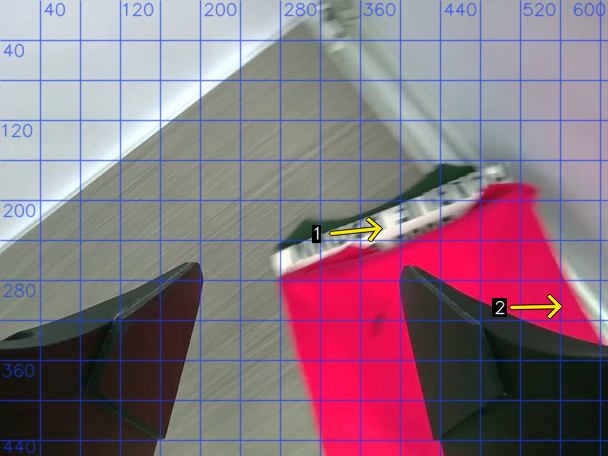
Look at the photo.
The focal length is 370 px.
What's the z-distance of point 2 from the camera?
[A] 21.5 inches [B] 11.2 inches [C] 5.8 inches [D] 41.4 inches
[B]
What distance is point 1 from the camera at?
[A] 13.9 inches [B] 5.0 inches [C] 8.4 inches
[A]
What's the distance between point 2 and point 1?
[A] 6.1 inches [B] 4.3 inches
[A]
